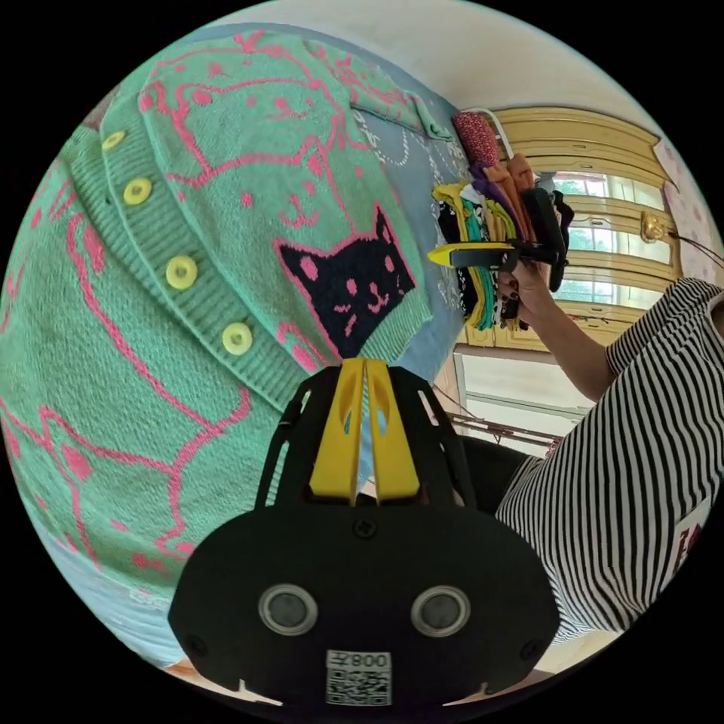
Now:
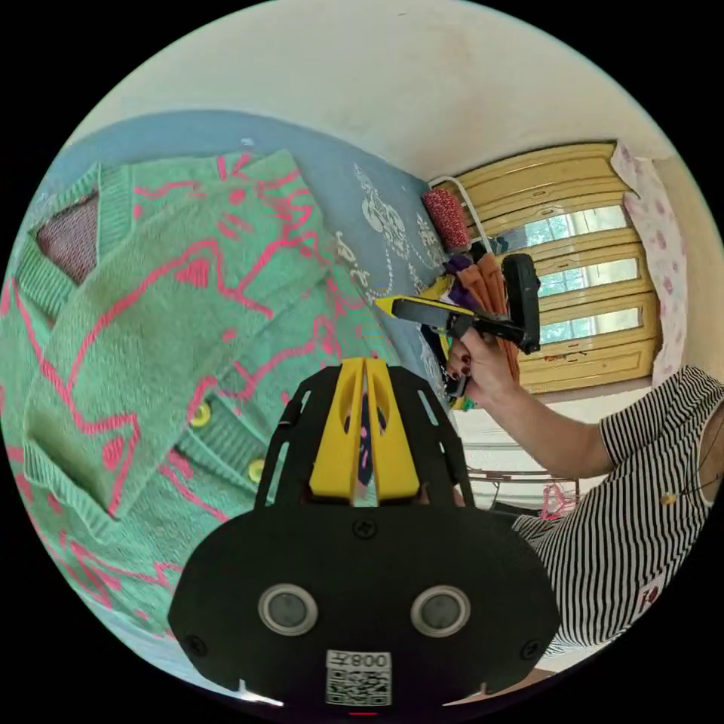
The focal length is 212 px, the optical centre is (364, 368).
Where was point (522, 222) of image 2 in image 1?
[559, 167]
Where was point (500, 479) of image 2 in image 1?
[501, 433]
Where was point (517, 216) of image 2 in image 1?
[554, 161]
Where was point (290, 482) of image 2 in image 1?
on the gripper
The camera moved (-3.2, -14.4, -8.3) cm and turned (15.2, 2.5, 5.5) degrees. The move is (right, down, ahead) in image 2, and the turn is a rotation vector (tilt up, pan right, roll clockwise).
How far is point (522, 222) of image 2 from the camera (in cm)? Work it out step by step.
Match in image 1: (559, 167)
Lens distortion: too large to triangulate
Depth ≈ 100.6 cm
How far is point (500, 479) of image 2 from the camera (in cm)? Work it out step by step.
Match in image 1: (501, 433)
Lens distortion: too large to triangulate
Depth ≈ 142.3 cm
